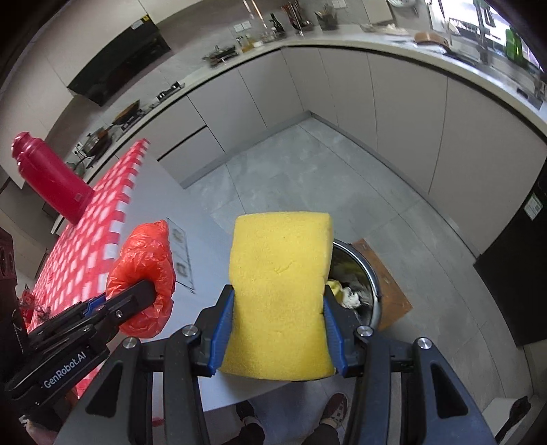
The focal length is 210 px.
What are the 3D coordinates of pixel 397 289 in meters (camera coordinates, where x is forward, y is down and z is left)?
(0.474, 0.141, -0.322)

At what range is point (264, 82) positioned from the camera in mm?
1365

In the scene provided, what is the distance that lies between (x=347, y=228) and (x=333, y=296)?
41.49 inches

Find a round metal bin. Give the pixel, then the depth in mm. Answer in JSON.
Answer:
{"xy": [366, 284], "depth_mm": 303}

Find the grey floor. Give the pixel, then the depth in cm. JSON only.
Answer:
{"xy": [308, 164], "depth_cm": 144.2}

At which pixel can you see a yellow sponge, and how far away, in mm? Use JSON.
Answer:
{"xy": [280, 291], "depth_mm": 108}

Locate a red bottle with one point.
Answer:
(51, 178)

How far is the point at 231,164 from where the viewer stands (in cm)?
177.9

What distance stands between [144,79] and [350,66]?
1799 millimetres

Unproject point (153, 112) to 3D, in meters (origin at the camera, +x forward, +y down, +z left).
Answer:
(1.207, -0.946, 0.936)

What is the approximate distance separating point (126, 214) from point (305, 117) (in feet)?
6.186

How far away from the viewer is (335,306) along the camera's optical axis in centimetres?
9.5

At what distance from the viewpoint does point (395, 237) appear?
0.962 metres

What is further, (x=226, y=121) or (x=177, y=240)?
(x=226, y=121)

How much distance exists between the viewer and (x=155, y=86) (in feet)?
4.537

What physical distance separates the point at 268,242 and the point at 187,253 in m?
0.451

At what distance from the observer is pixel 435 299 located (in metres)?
0.734

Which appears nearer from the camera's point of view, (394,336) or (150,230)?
(150,230)

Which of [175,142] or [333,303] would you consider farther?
[175,142]

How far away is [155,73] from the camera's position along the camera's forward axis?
1286 mm

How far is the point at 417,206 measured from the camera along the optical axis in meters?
0.985
